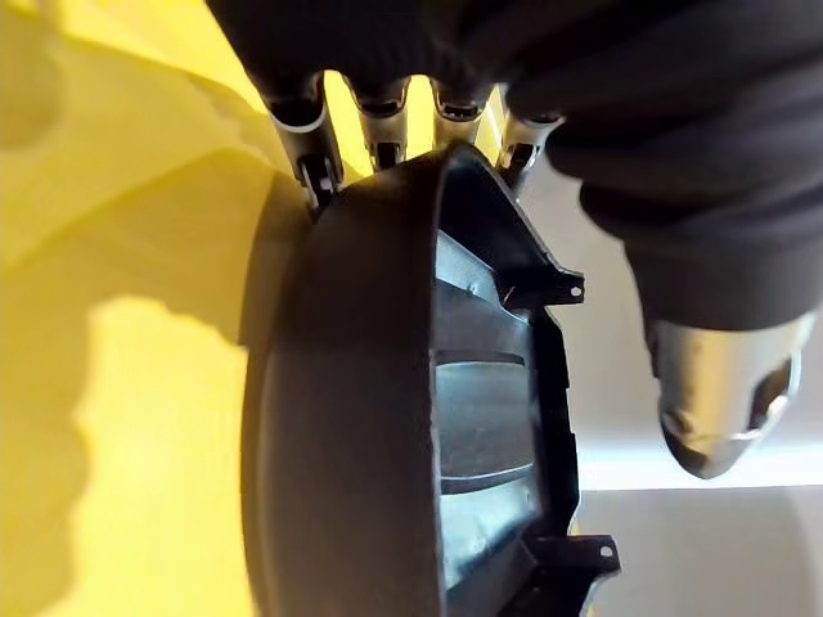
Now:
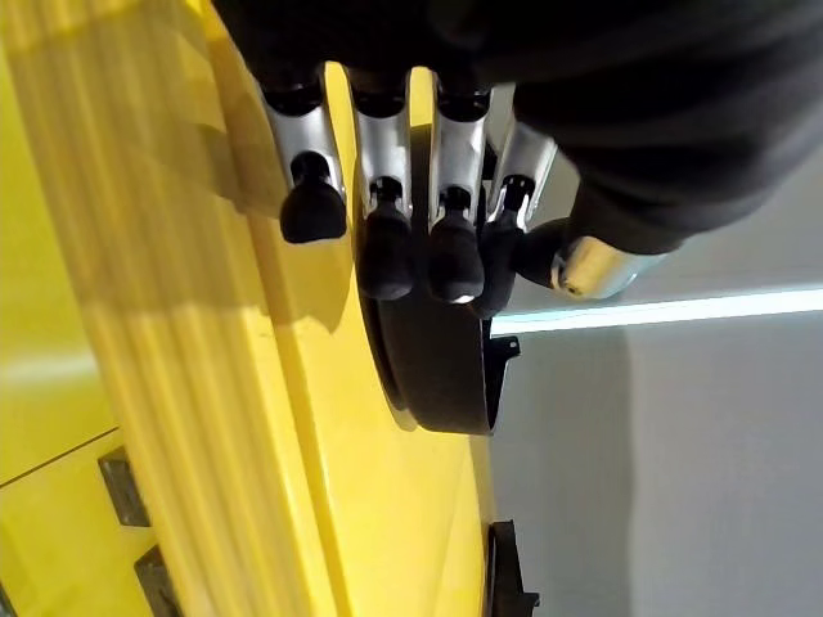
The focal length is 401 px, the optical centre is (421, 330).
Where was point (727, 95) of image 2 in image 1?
on the gripper
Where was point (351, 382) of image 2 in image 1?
out of view
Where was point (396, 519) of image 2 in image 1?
out of view
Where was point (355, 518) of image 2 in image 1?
out of view
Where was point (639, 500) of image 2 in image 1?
out of view
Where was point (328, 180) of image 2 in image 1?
moved
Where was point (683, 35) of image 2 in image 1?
on the gripper
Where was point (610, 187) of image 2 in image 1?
on the gripper
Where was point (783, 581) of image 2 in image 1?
out of view
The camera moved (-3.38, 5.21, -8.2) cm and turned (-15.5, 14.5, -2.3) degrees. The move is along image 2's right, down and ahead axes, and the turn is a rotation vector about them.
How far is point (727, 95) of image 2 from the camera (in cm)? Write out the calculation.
In image 1: it moves with the camera, so can't triangulate
Depth: about 4.7 cm
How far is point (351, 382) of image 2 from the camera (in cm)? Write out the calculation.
In image 1: out of view, so can't triangulate
Depth: about 15.6 cm
